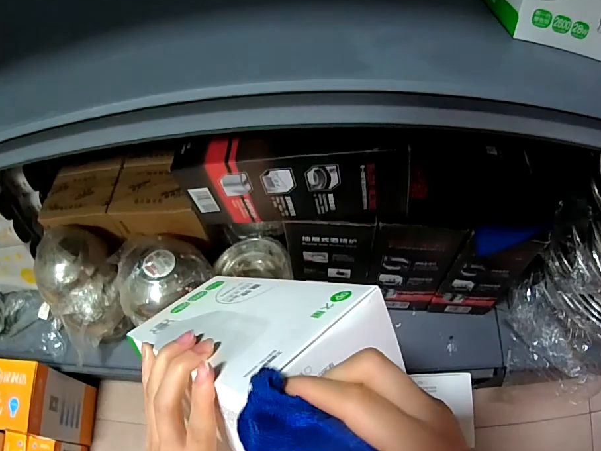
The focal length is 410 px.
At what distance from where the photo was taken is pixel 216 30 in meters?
0.26

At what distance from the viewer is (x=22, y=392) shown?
1.576 feet

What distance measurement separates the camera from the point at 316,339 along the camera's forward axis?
0.20 m

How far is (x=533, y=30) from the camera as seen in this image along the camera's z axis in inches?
9.91

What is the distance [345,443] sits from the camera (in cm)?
14.1

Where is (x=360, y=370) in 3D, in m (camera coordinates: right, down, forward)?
(0.026, 0.059, 0.159)

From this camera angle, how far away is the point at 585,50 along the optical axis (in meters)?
0.25

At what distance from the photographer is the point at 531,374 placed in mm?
518

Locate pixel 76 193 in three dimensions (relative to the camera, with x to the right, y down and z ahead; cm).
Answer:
(-33.1, -5.8, 54.6)

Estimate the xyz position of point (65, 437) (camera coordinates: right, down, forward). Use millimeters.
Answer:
(-401, 348, 541)

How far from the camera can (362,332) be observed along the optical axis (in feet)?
0.71

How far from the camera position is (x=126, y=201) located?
0.53 m
